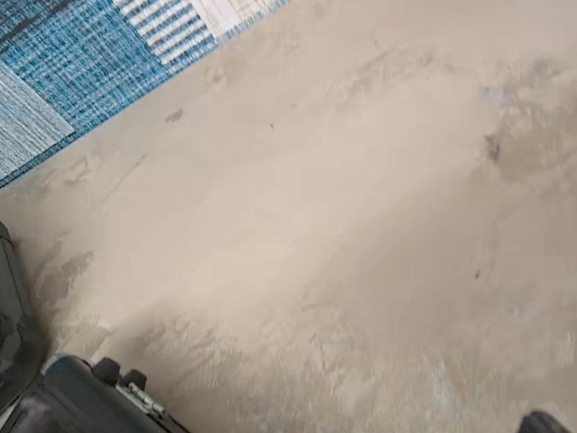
From where the picture was taken, the surface at <203, 389> is about 30.3 centimetres away.
The 3D distance between the surface at <345, 29> and the surface at <203, 389> comes to 30.7 centimetres.
Measured from the camera, the surface at <307, 360> is 28.0 centimetres away.
